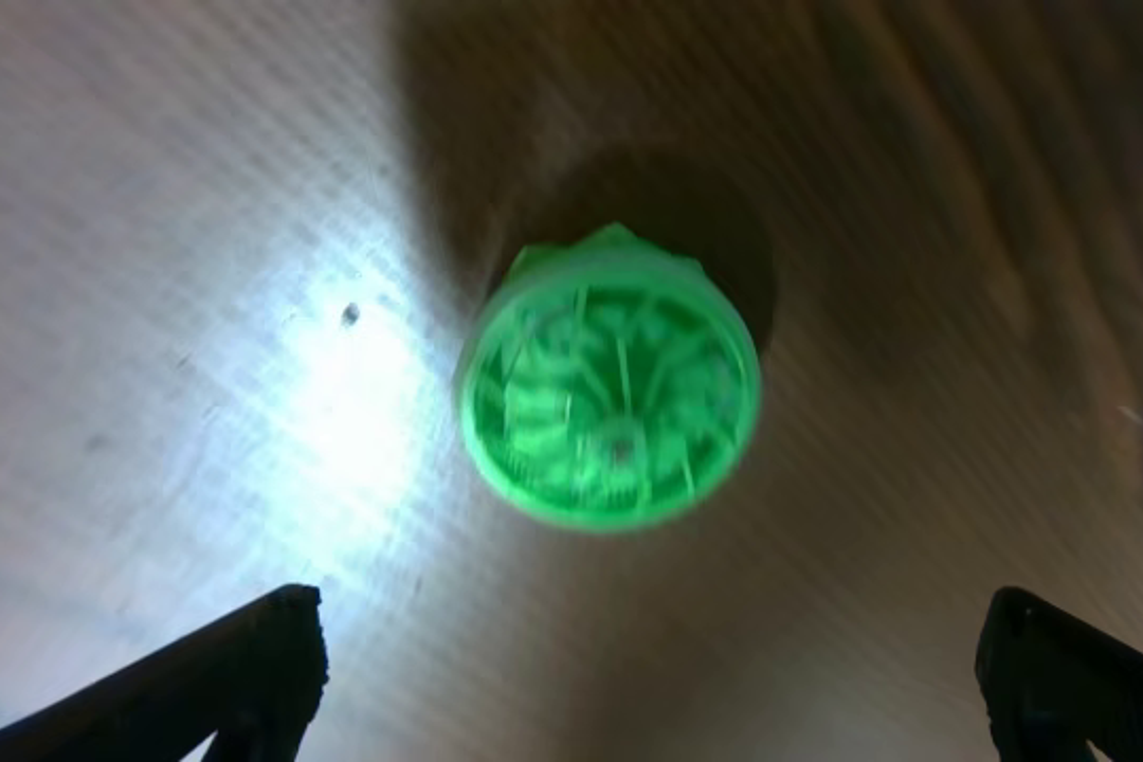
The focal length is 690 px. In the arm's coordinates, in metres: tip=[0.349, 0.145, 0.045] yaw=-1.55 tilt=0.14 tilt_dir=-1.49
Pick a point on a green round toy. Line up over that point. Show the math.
Green round toy: at (606, 379)
Going straight down, the gripper lands at: (613, 494)
Offset right in the image ~ -0.001 m
Offset up in the image ~ 0.024 m
Image right, in the arm's axes = (cos(yaw), sin(yaw)) = (cos(-1.55), sin(-1.55)) = (0.021, -1.000)
Image up, in the arm's axes = (-sin(yaw), cos(yaw)) = (1.000, 0.021)
Move = offset right * image right + offset up * image up = -0.001 * (0.021, -1.000) + 0.024 * (1.000, 0.021) = (0.024, 0.002) m
New position = tip + move = (0.349, 0.145) + (0.024, 0.002) = (0.373, 0.147) m
Distance to move = sqrt(0.024**2 + 0.002**2) = 0.024 m
Lined up already (within 0.02 m)? 0.024 >= 0.02, so no
